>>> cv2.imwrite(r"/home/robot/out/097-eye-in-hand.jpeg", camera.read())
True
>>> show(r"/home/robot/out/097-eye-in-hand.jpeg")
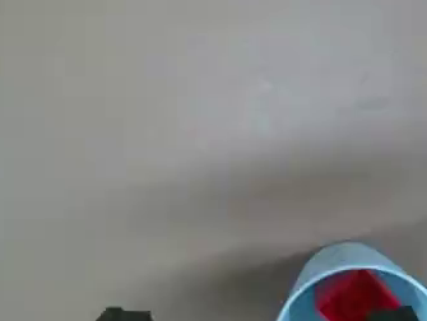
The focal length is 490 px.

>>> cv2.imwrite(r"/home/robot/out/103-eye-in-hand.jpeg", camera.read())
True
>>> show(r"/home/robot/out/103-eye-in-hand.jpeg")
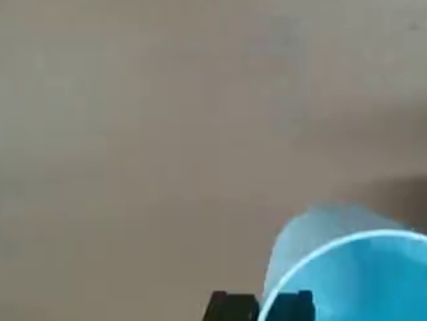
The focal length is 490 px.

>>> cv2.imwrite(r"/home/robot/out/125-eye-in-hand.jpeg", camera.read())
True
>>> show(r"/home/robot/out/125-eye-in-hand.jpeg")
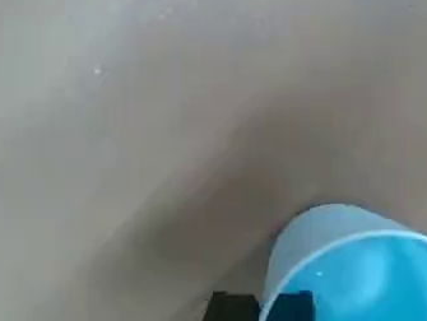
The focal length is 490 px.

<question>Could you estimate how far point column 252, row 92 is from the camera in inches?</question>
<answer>8.2 inches</answer>
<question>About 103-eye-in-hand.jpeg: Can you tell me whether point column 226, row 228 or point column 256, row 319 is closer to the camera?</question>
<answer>point column 256, row 319</answer>
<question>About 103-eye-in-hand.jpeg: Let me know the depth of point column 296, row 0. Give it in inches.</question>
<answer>12.7 inches</answer>
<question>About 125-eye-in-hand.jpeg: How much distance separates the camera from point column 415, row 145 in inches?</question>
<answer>8.4 inches</answer>
